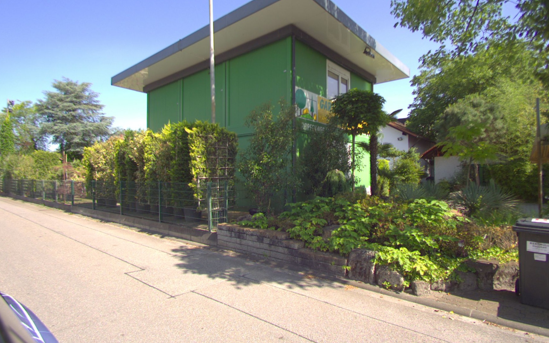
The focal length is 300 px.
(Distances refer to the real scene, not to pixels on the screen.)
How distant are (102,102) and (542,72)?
6120cm

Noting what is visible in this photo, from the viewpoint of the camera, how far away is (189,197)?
7881 millimetres

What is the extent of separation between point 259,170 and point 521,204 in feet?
18.8

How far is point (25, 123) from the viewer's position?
5066cm

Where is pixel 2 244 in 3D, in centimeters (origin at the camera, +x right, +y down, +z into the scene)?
(-614, 159, 670)

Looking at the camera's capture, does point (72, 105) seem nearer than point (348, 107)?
No

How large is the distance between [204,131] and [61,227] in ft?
19.9

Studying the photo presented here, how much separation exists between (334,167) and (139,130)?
6409 mm

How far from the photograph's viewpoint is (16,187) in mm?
21019

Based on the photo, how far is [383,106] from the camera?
31.7 feet

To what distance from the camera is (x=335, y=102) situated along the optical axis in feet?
36.4

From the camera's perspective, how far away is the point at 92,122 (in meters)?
52.6

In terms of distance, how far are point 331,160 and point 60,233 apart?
7769 mm

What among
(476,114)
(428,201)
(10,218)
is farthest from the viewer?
(476,114)

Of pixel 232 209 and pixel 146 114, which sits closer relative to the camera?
pixel 232 209

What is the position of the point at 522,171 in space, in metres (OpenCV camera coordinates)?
(12.59, -0.02, 15.59)

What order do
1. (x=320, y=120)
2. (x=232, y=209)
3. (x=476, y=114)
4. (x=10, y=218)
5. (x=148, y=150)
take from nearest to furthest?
(x=232, y=209) < (x=148, y=150) < (x=320, y=120) < (x=10, y=218) < (x=476, y=114)

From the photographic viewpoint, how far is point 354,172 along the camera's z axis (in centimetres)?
974

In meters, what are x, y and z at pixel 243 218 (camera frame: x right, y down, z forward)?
(-0.92, 1.32, 8.77)

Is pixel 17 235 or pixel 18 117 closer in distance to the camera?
pixel 17 235

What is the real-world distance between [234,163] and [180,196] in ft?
5.24

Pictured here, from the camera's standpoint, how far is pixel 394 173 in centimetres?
1032

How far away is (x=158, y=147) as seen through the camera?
29.0ft
